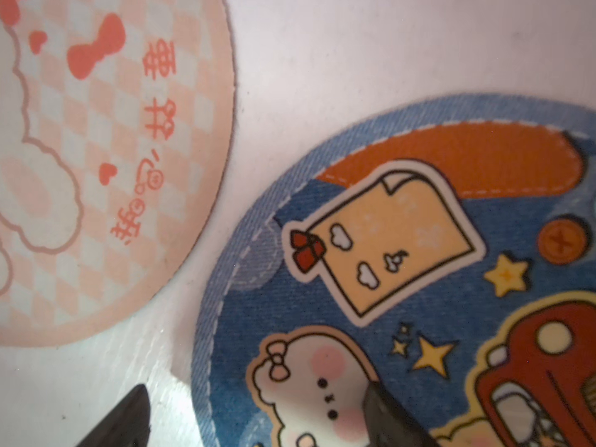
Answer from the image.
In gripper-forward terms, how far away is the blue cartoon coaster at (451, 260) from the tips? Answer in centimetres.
1.5 cm
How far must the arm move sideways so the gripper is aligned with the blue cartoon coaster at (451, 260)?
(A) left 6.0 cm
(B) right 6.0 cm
B
